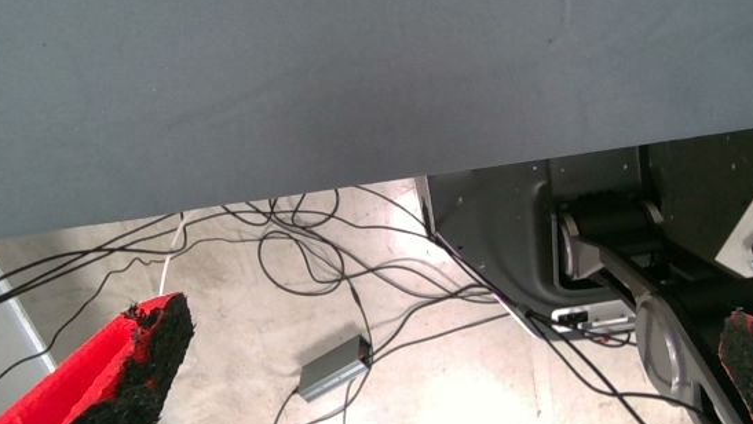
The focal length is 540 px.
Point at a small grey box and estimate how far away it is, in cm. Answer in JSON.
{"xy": [335, 369], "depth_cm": 137.1}
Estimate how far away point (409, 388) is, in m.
1.483
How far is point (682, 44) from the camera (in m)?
0.287
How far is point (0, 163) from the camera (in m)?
0.289
